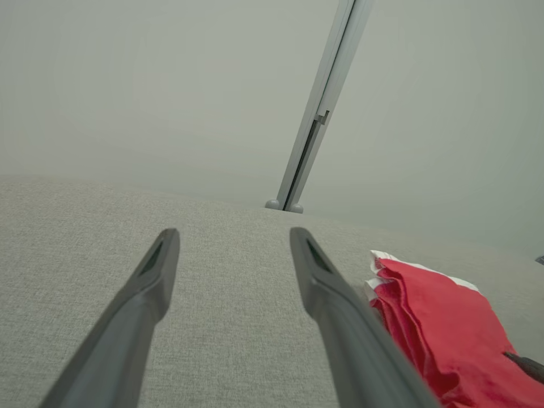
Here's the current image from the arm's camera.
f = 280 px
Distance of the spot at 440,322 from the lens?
The spot at 440,322 is at a depth of 22.5 cm.
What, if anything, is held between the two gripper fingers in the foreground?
Nothing; the fingers are open.
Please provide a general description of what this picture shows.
Two open grey gripper fingers extend over a grey textured surface, with folded red fabric with white edges at the lower right and a slanted metallic post against a pale background.
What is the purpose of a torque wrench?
A torque wrench is used to tighten fasteners to a specified torque.
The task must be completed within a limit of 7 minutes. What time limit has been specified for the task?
7 minutes
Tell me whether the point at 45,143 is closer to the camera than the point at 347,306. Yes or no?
no
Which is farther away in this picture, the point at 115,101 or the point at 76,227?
Measured from the camera, the farther of the point at 115,101 and the point at 76,227 is the point at 115,101.
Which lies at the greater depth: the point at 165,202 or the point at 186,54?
In this photo, of the point at 165,202 and the point at 186,54, the more distant one is the point at 186,54.
